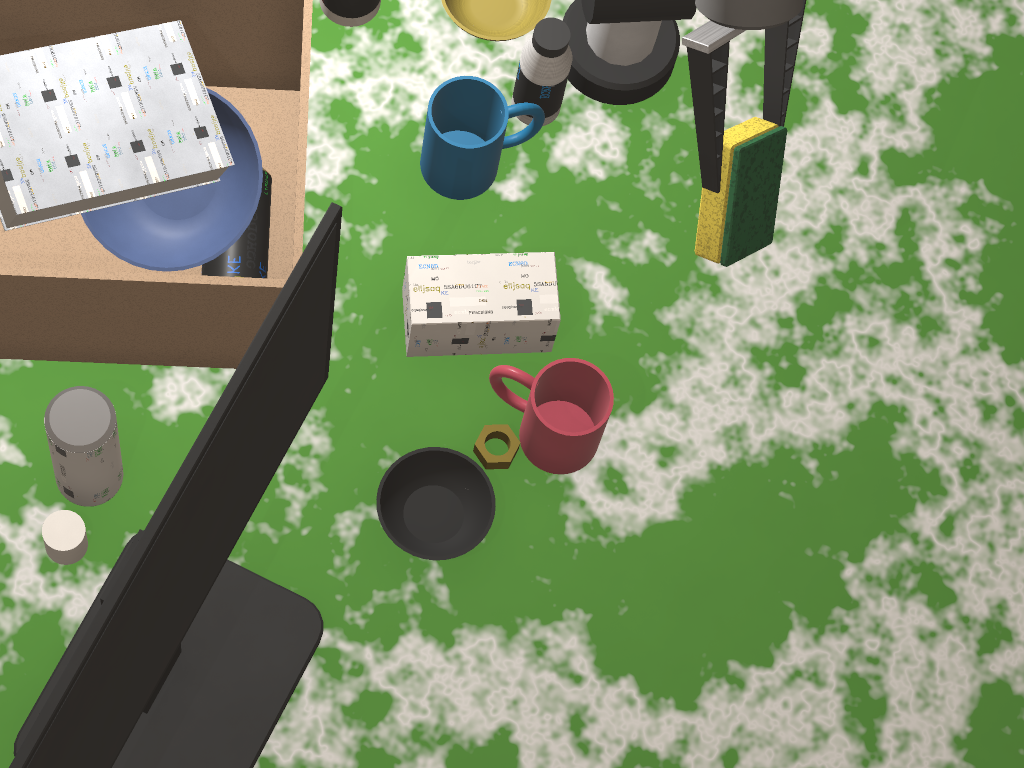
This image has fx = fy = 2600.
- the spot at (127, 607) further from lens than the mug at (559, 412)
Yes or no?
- no
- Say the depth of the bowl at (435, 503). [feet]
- The z-distance from the camera to the bowl at (435, 503) is 7 ft.
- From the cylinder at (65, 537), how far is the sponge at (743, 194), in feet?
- The segment joining the cylinder at (65, 537) and the sponge at (743, 194) has a length of 2 ft.
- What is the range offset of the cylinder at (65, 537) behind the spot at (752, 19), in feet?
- The distance from the camera to the cylinder at (65, 537) exceeds that to the spot at (752, 19) by 1 ft.
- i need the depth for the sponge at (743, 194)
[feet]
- The depth of the sponge at (743, 194) is 6 ft.
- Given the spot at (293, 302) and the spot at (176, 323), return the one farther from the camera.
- Out of the spot at (293, 302) and the spot at (176, 323), the one further from the camera is the spot at (176, 323).
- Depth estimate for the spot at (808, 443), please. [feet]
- The z-distance from the camera to the spot at (808, 443) is 7 ft.
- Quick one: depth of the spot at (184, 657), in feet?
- The distance from the camera to the spot at (184, 657) is 7 ft.
